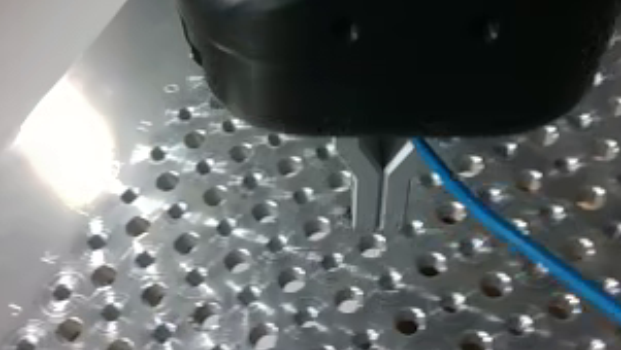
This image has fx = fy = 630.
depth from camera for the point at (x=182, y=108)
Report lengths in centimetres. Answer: 25.1 centimetres
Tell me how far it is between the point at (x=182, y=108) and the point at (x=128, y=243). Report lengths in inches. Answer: 2.4 inches
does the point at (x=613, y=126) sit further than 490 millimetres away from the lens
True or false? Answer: False
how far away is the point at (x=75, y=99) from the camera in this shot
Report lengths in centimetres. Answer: 26.3 centimetres
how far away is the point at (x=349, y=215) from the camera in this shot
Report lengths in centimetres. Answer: 21.3 centimetres
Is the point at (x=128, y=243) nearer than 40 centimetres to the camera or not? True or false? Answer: True
